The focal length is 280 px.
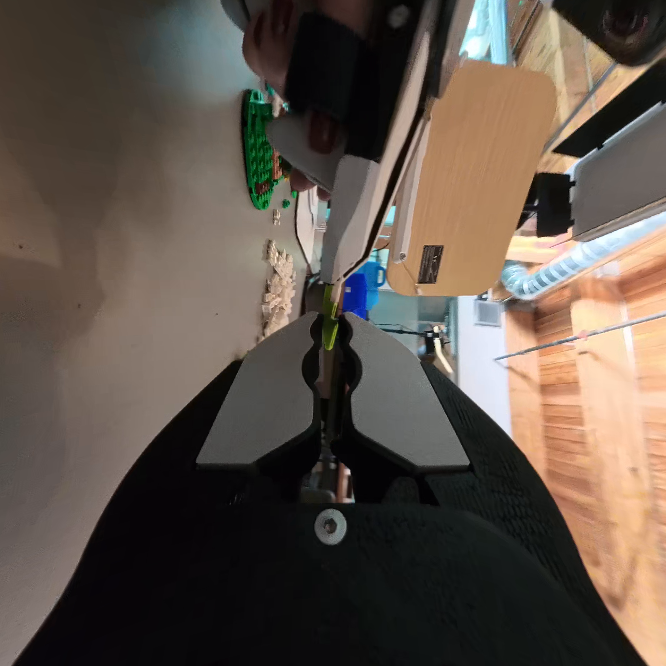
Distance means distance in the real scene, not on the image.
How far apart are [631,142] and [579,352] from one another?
2.816 meters

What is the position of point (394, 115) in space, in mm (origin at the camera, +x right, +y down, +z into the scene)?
(20, -71, 91)

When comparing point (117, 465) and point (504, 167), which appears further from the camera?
point (504, 167)

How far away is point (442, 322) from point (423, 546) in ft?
15.294

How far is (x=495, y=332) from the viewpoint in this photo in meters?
3.980

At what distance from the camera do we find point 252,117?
190 mm

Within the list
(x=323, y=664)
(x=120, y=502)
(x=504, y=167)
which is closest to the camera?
(x=323, y=664)

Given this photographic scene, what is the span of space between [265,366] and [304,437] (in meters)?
0.031

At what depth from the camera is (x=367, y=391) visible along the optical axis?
0.276ft

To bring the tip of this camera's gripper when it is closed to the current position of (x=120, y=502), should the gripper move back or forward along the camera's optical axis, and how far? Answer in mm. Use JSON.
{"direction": "back", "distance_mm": 88}

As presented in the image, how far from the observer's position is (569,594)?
0.145ft

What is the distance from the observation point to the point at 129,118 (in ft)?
0.323

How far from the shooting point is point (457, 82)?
1.266ft

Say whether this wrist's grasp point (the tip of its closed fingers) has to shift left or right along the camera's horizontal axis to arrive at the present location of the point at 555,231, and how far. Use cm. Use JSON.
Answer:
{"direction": "right", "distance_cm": 55.9}

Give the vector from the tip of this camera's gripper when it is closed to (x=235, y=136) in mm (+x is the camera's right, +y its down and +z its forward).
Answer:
(-63, -120, 37)

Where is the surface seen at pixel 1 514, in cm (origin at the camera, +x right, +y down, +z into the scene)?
(-8.6, 4.7, 7.2)

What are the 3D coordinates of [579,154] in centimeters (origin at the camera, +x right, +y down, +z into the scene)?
(59.0, -42.6, 66.8)

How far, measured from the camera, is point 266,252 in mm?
273

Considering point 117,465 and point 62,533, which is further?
point 117,465

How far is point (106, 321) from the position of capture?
9.8 centimetres

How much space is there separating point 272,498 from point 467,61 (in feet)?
1.807

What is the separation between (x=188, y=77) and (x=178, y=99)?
0.015 meters

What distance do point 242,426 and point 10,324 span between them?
2.48 inches

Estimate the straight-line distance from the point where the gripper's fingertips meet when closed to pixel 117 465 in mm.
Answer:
109

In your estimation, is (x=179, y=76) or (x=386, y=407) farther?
(x=179, y=76)

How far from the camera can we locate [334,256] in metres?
0.123

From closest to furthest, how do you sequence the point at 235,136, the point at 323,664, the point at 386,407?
the point at 323,664 → the point at 386,407 → the point at 235,136
